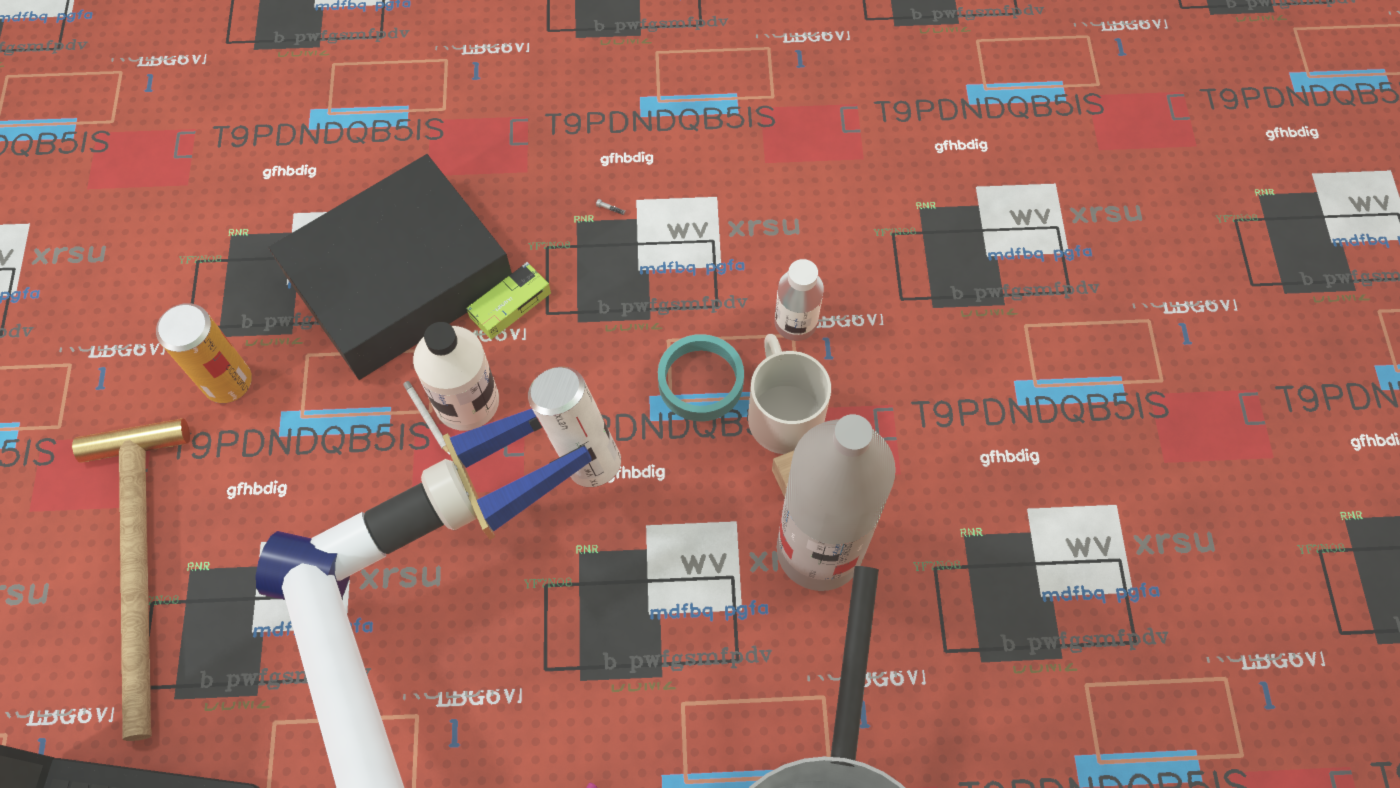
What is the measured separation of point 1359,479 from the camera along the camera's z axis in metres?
1.318

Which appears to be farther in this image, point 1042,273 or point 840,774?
point 1042,273

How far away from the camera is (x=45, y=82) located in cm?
152.6

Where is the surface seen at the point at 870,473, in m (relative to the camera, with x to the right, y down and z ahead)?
(0.139, 0.065, 1.036)

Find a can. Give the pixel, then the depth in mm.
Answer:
[204, 352], 1252 mm

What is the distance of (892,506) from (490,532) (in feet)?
1.380

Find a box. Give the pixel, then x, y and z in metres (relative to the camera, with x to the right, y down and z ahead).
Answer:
(391, 264), at (-0.328, -0.138, 1.348)

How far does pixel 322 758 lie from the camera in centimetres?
120.3

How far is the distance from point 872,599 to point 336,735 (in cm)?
46.5

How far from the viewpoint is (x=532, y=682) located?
4.043 feet

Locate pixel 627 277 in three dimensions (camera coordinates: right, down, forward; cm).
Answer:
(-8.1, -13.0, 141.6)

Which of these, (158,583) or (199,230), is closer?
(158,583)

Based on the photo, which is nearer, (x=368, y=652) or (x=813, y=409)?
(x=368, y=652)

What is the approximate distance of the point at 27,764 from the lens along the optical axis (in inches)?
45.87

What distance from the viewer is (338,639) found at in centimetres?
105.0

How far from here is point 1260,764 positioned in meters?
1.201

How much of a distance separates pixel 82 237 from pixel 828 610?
933 millimetres

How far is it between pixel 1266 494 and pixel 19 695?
1.262 meters

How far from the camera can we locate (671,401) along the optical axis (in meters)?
1.328
